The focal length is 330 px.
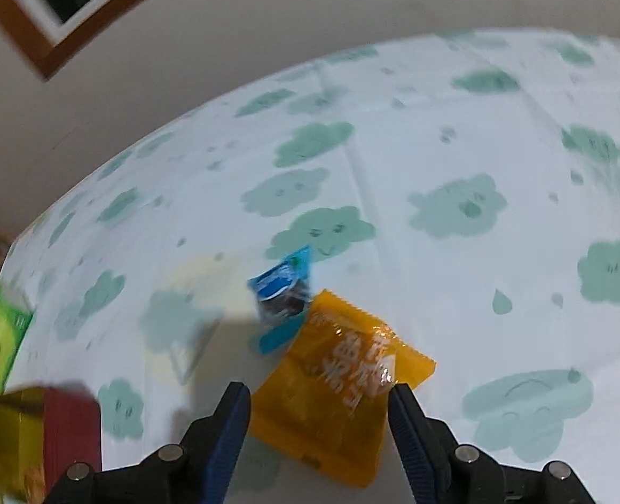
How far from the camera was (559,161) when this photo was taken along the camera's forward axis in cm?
18.1

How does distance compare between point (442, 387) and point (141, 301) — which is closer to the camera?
point (442, 387)

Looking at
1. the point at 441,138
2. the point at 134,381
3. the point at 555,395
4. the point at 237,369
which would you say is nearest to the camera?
the point at 555,395

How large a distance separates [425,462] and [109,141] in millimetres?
1333

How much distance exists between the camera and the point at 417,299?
0.538 feet

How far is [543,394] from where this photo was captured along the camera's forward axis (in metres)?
0.115

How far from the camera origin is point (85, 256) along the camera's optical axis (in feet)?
1.013

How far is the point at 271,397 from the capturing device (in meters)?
0.132

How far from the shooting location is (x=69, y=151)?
1.011m

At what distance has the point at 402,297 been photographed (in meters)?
0.167

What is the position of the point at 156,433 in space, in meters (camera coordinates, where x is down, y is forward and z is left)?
(0.111, 0.169, 0.099)

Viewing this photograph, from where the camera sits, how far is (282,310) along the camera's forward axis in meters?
0.165

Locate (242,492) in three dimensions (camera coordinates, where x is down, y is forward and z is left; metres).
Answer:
(0.123, 0.135, 0.036)

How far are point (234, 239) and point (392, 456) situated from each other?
17.4cm

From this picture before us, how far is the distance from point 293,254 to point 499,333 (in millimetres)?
124

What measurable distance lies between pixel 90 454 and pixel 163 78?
1080mm

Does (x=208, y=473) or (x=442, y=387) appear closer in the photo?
(x=208, y=473)

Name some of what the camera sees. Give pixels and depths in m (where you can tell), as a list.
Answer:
- orange snack packet (339, 386): 0.126 m
- tin (19, 425)
- small blue packet (284, 295): 0.167 m
